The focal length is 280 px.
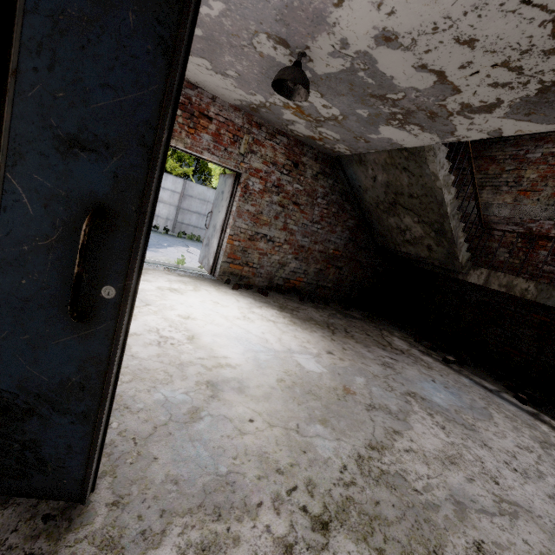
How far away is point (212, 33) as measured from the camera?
3.07 metres

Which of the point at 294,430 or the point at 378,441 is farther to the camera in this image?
the point at 378,441

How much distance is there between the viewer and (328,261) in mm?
6961

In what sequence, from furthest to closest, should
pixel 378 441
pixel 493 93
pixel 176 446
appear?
pixel 493 93 > pixel 378 441 > pixel 176 446

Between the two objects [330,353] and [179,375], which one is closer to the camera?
[179,375]

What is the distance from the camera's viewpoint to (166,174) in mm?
17547

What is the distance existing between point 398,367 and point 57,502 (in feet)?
12.8

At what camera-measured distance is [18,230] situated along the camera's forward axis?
961 mm

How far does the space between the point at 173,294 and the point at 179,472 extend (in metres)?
2.94

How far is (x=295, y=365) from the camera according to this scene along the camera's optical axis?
3.11 metres

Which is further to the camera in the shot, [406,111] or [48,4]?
[406,111]

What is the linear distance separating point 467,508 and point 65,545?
2297 millimetres

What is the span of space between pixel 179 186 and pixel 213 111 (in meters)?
14.7

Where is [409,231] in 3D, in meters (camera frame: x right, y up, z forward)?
(2.86, 1.00, 5.99)

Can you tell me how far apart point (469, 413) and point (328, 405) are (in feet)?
6.47

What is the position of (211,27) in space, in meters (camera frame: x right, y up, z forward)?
(-0.71, 2.67, 2.97)

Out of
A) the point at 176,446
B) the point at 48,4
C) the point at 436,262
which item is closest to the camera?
the point at 48,4

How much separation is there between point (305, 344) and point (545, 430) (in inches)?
122

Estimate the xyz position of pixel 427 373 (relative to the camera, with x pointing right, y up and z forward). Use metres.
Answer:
(2.22, -1.42, 4.12)

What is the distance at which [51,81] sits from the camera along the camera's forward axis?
88cm

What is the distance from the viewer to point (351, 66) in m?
2.90

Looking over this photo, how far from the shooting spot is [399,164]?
16.2ft

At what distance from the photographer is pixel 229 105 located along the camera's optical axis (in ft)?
16.1
